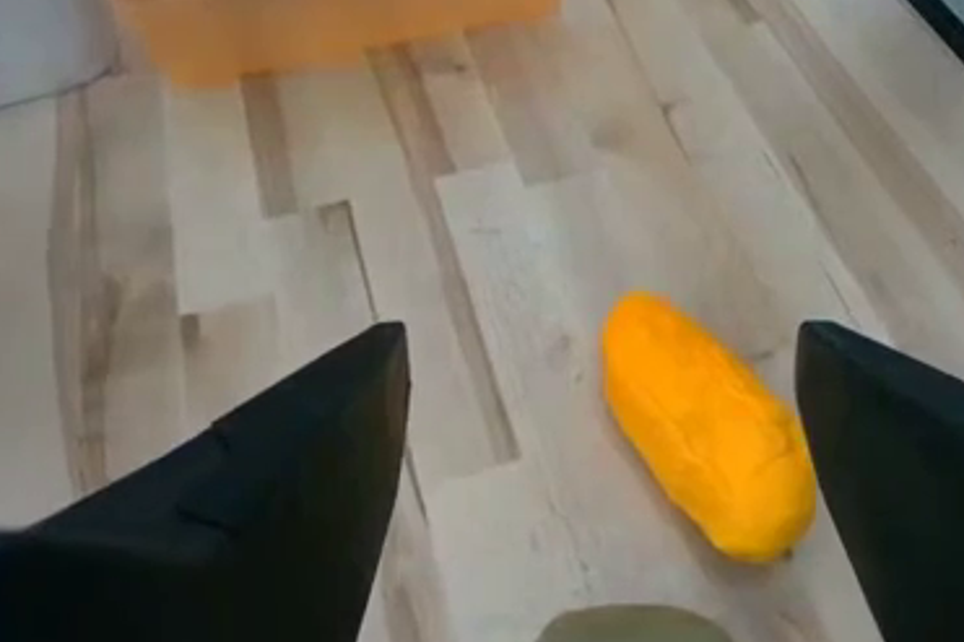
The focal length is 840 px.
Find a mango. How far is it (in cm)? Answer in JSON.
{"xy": [715, 430], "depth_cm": 30.8}
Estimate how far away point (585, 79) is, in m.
0.482
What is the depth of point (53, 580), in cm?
3.8
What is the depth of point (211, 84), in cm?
47.3
